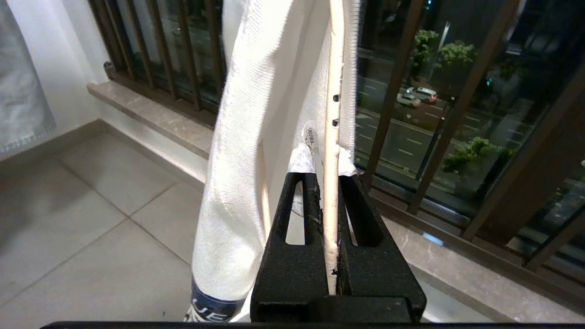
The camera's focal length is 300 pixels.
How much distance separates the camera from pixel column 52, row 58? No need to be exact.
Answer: 46 in.
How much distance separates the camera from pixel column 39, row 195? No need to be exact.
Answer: 46 in.
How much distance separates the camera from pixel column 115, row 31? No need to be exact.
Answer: 42 in.
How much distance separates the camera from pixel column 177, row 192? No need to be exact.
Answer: 47 in.
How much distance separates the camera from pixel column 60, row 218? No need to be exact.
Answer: 43 in.
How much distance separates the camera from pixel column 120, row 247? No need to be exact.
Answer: 40 in.
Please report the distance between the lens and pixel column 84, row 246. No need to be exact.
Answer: 40 in.
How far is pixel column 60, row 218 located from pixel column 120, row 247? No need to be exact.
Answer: 12 in.
